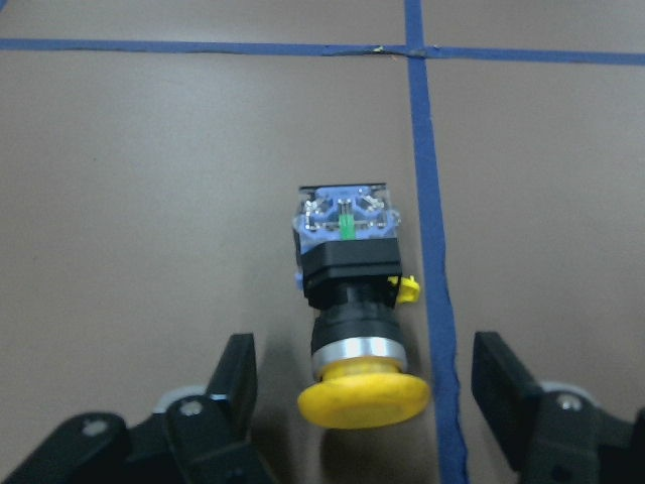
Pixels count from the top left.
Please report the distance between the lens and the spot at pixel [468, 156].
The depth is 214 mm.

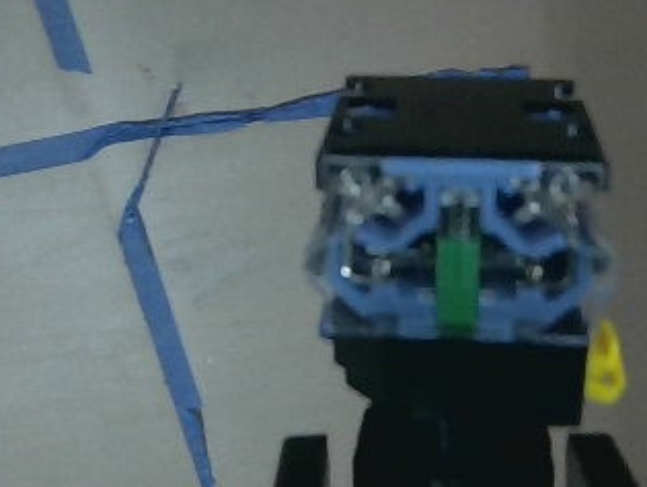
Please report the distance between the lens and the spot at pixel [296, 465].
The depth is 151 mm.

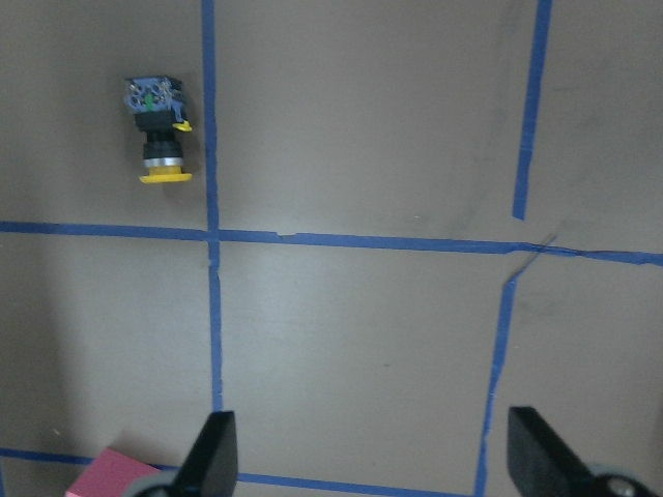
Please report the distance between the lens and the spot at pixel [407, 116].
The depth is 363 mm.

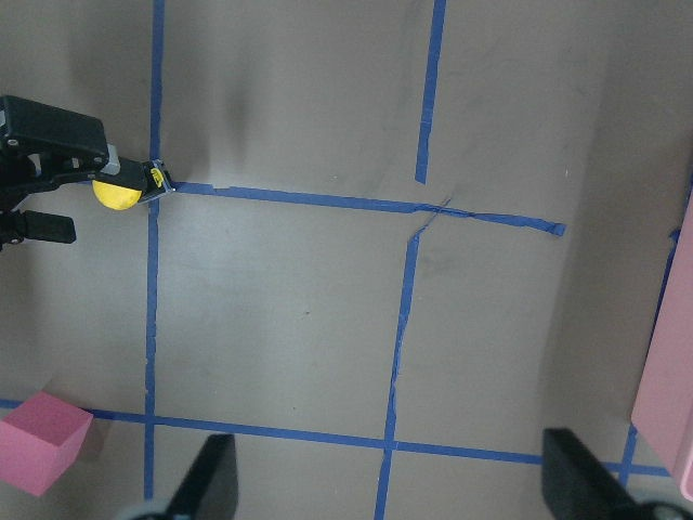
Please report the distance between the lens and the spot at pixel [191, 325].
The depth is 486 mm.

